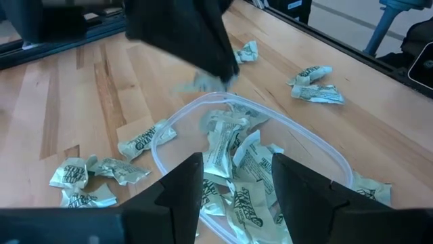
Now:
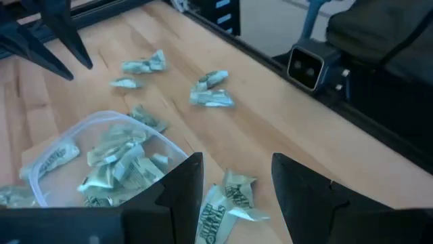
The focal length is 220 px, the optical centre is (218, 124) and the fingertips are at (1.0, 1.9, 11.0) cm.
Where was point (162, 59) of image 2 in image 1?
[254, 50]
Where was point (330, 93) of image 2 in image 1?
out of view
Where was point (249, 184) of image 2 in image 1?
[389, 191]
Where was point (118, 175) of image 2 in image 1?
[236, 162]
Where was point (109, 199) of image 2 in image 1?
[231, 185]
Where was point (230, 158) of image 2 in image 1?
[350, 158]
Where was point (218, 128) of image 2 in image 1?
[329, 125]
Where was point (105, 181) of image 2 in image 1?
[222, 166]
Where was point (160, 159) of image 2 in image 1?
[275, 150]
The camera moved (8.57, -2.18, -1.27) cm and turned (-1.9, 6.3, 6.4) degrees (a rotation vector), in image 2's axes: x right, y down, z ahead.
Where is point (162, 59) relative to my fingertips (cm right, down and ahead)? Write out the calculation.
Same point in image 1: (254, 50)
Lens distortion: small
Corrected for the turn = (254, 50) rotated by (1.9, -6.3, -6.4) degrees = (221, 40)
Parallax in x = 221 - 162 = 59 px
Pixels from centre = 221 - 218 = 3 px
Depth = (focal length * move right - pixels from centre * move ahead) / parallax = (220 * 8.57 - 3 * (-1.27)) / 59 = (1885.4 - (-3.81)) / 59 = 1889.21 / 59 = 32.0 cm
Right of the camera = (x - centre x) * depth / focal length = (162 - 218) * 32.0 / 220 = -8.1 cm
Down from the camera = (y - centre y) * depth / focal length = (59 - 124) * 32.0 / 220 = -9.5 cm
From the fingertips = (right, down, depth) - fingertips = (-8.1, -9.5, 32.0) - (1.0, 1.9, 11.0) = (-9.1, -11.4, 21.0) cm
Between the fingers? no
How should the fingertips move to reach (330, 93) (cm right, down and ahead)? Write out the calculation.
Same point in image 1: out of view, so can't triangulate
Estimated depth: about 24.8 cm
Right of the camera = (x - centre x) * depth / focal length = (330 - 218) * 24.8 / 220 = 12.6 cm
Down from the camera = (y - centre y) * depth / focal length = (93 - 124) * 24.8 / 220 = -3.5 cm
From the fingertips = (right, down, depth) - fingertips = (12.6, -3.5, 24.8) - (1.0, 1.9, 11.0) = (11.6, -5.4, 13.8) cm
Between the fingers? no
